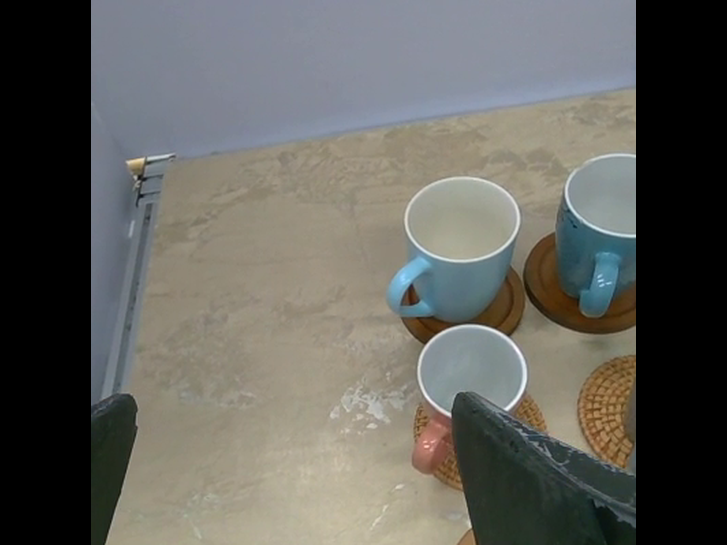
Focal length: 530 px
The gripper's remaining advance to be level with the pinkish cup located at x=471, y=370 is 0.151 meters.
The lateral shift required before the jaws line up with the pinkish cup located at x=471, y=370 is 0.119 meters right.
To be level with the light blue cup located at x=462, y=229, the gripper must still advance 0.264 meters.
